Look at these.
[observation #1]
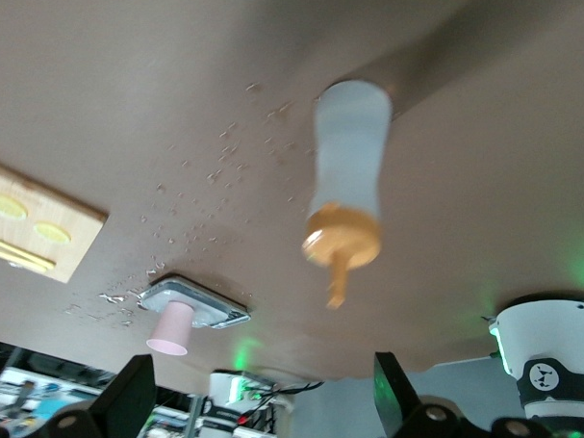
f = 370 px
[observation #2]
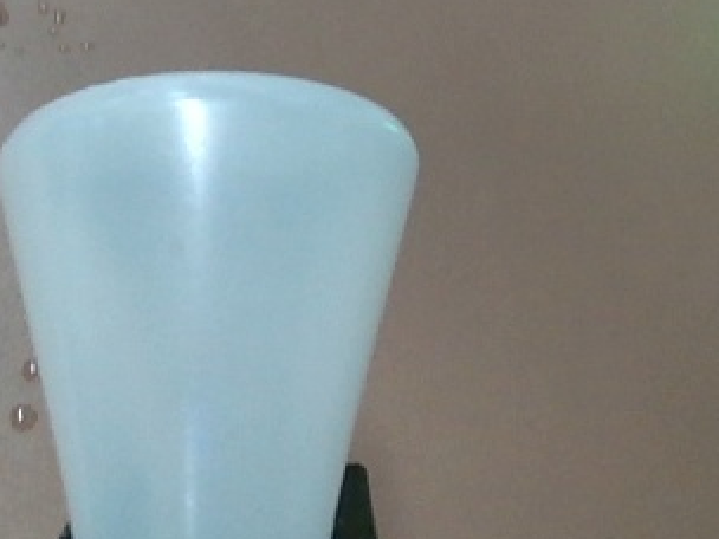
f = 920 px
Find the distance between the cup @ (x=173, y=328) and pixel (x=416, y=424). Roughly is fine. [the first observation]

655 mm

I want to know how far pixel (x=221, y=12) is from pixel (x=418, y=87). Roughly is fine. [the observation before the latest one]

179 mm

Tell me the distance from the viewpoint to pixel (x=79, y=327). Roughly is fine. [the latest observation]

121 mm

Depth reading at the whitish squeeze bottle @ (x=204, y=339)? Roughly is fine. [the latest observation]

117 mm

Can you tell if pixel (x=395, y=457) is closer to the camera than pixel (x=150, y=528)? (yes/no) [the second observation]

No

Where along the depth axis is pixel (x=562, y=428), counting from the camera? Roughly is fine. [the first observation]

482 mm

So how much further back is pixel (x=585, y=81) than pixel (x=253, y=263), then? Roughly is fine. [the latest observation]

297 mm

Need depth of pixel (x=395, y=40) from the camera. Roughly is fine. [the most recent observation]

398 mm

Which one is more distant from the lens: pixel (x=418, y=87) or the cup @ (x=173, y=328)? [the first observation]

The cup @ (x=173, y=328)

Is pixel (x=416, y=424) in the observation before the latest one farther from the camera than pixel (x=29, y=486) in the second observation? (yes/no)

No

